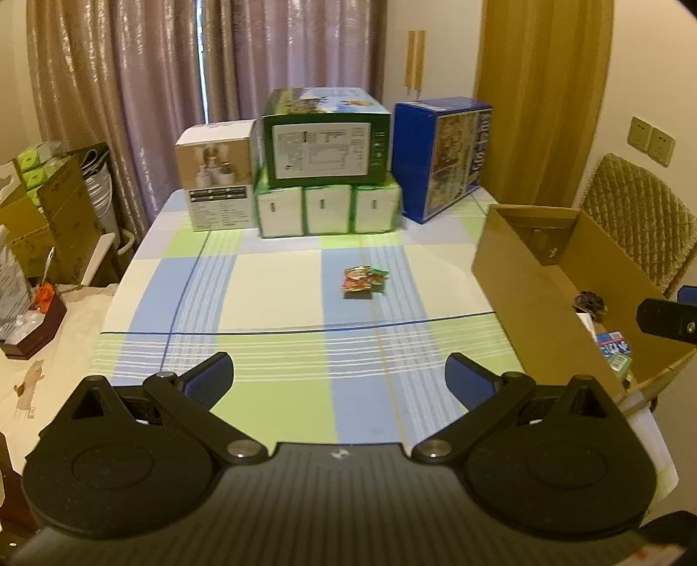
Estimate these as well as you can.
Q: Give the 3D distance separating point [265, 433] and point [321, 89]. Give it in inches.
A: 25.4 inches
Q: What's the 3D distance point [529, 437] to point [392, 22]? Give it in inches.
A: 58.6 inches
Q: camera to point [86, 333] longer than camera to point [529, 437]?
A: Yes
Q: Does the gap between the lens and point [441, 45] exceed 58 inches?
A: No
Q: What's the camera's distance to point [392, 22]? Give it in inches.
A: 41.1 inches
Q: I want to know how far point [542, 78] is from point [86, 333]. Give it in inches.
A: 56.7 inches
